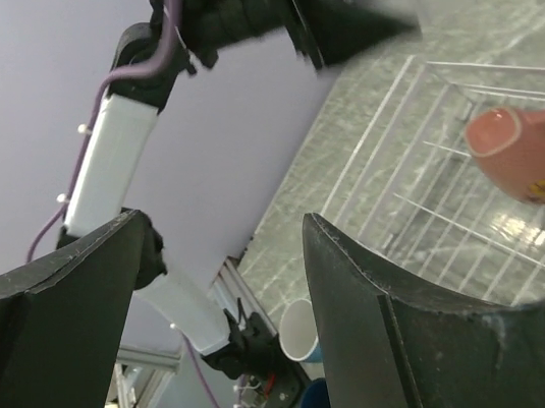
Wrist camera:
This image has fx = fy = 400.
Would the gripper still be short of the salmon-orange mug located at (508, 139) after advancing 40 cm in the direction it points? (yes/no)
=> No.
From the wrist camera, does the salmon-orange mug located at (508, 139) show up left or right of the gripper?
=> Right.
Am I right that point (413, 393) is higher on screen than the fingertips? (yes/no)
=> No.
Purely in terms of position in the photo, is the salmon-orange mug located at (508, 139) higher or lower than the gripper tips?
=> Higher.
